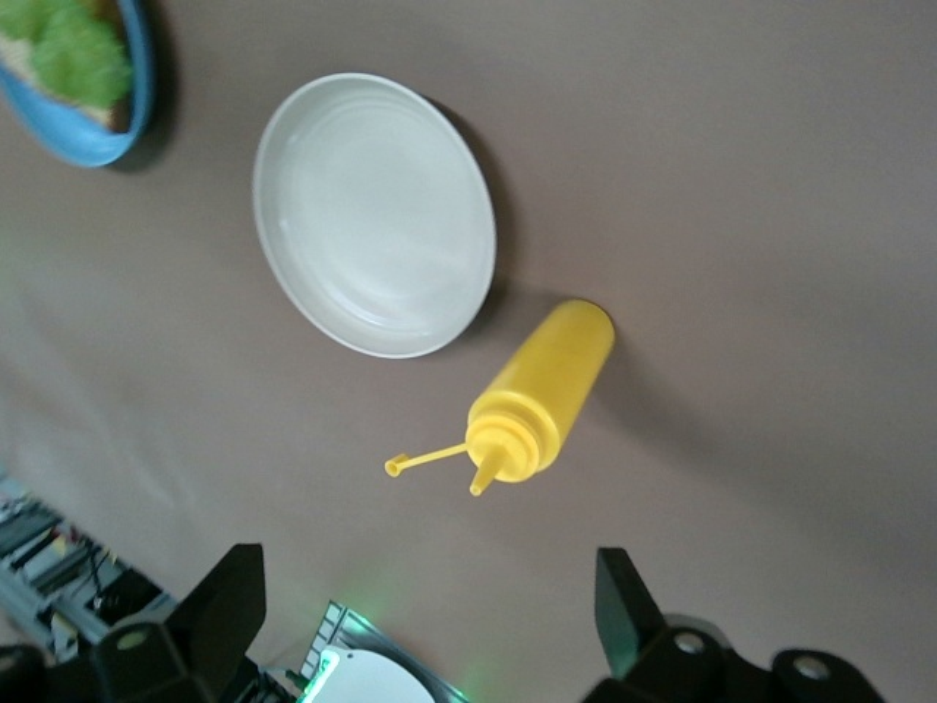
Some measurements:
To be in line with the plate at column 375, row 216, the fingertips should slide 5.7 cm left.
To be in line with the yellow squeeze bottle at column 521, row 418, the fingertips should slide 3.5 cm right.
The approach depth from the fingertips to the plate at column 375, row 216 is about 26.9 cm.
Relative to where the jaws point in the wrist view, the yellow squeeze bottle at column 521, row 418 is 1.7 cm up.
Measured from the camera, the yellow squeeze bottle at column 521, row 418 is 26.7 cm away.
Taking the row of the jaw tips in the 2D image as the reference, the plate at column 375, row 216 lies above it.
